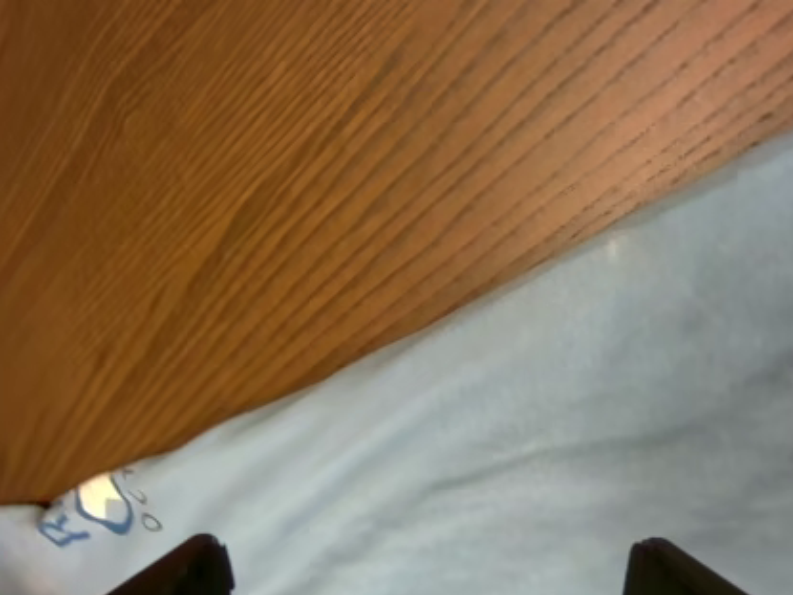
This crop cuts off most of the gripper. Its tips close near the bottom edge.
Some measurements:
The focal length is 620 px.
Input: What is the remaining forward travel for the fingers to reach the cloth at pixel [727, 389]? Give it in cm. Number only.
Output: 12.3
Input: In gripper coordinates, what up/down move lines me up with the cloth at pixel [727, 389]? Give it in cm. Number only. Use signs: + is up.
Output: -3.6
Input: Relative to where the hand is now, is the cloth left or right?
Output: right
